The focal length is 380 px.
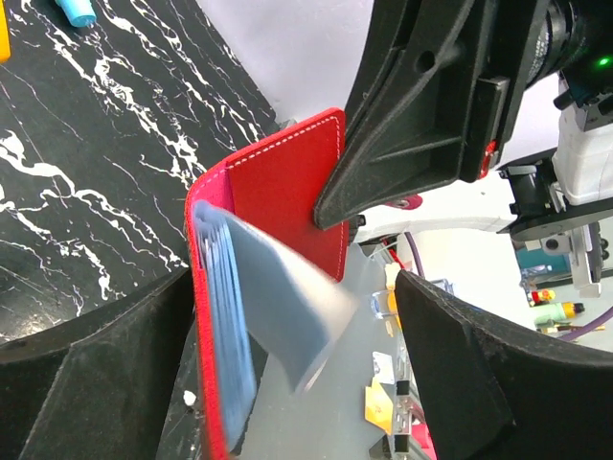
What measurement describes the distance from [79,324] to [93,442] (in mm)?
26

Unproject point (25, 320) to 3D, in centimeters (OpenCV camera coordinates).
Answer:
(-19.8, 6.3, 26.7)

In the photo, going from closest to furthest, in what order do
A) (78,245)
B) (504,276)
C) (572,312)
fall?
1. (78,245)
2. (572,312)
3. (504,276)

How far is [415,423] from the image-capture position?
31.13 inches

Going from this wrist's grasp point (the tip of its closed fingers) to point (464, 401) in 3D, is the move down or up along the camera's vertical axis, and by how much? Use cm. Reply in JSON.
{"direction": "down", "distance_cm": 2.3}

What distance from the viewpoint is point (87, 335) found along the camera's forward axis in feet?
0.262

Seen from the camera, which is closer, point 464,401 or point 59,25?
point 464,401

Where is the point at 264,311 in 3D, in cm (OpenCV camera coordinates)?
(-1.2, 2.6, 12.5)

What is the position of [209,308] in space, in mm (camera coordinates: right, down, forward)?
(-24, 20, 101)

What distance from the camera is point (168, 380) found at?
122mm

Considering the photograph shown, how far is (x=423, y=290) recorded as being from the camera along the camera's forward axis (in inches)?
4.77

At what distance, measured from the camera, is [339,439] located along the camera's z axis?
549 mm

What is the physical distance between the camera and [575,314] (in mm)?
2329

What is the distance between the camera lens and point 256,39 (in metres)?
0.601

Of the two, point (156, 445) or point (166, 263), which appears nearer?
point (156, 445)

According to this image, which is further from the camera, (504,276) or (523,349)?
(504,276)

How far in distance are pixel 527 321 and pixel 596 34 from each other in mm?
2510

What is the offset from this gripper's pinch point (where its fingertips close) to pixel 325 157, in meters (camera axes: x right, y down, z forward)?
(0.013, -0.050, 0.011)

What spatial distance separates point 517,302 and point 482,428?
271.1 centimetres

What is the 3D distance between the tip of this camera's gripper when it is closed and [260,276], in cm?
3.2

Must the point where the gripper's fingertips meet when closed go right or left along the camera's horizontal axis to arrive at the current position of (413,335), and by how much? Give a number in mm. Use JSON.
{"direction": "right", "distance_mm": 41}

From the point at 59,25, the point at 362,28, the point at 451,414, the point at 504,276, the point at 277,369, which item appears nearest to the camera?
the point at 451,414

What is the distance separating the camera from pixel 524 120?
586 mm

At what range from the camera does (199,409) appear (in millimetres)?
368

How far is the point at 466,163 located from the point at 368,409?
1.860 ft

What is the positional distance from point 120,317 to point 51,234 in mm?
260

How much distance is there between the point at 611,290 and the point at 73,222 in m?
3.034
